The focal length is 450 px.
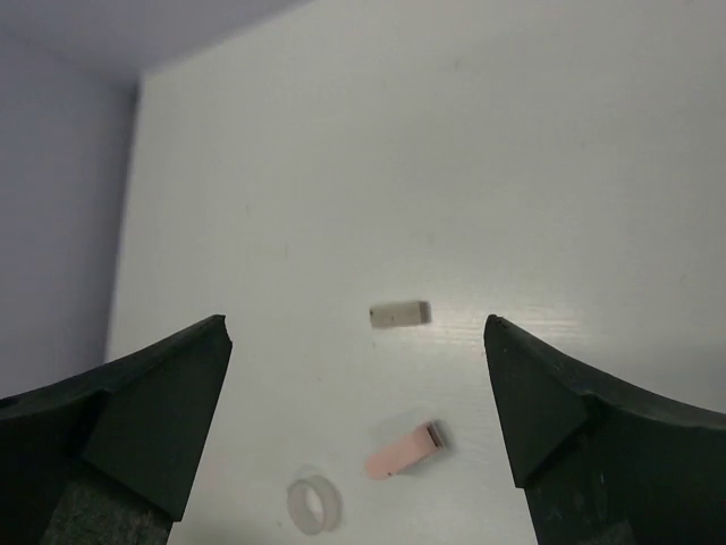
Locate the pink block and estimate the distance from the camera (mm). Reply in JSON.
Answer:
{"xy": [407, 451], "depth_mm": 363}

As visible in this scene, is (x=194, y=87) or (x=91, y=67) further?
(x=91, y=67)

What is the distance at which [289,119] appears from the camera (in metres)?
0.544

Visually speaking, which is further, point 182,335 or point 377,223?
point 377,223

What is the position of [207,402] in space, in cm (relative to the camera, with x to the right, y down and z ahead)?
(-4.9, 3.9, 13.0)

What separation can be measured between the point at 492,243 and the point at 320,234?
19.4cm

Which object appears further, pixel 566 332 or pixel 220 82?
pixel 220 82

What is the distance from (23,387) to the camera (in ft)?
2.187

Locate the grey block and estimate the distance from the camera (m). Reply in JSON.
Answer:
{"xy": [399, 312], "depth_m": 0.418}

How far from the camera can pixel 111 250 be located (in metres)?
0.777

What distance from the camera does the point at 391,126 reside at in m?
0.457

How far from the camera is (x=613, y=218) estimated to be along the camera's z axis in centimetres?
33.1

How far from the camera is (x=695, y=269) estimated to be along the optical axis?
0.299 meters

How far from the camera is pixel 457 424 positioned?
375 mm

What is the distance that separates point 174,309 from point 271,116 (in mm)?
297

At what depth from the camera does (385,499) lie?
0.403 meters

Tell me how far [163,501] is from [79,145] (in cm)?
82.5

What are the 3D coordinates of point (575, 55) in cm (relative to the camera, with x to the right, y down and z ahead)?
(16.7, -17.7, 36.4)

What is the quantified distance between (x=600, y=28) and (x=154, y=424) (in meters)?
0.416
